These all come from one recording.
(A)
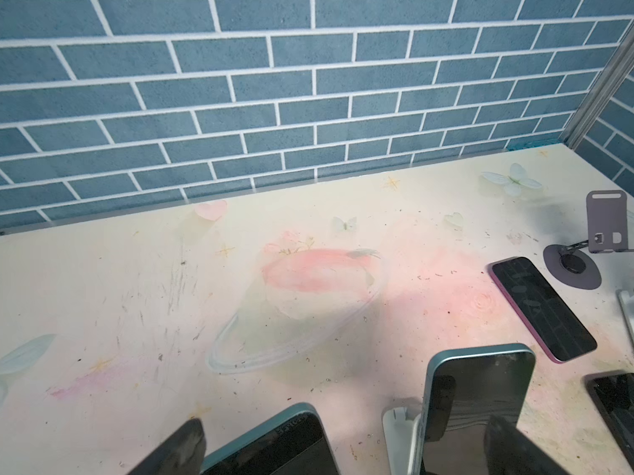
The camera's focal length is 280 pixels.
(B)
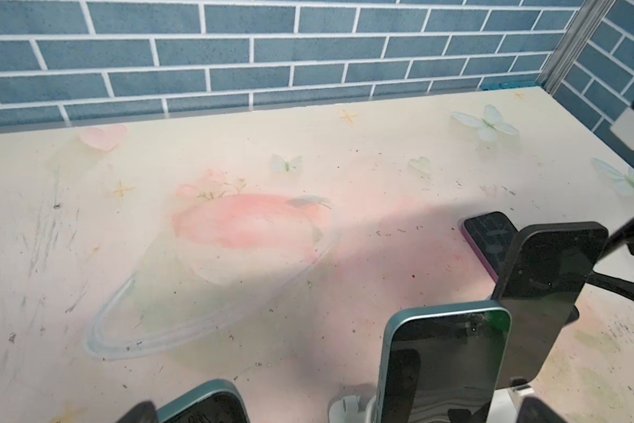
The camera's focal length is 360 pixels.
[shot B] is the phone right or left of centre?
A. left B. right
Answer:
B. right
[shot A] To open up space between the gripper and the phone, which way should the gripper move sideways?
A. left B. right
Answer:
A. left
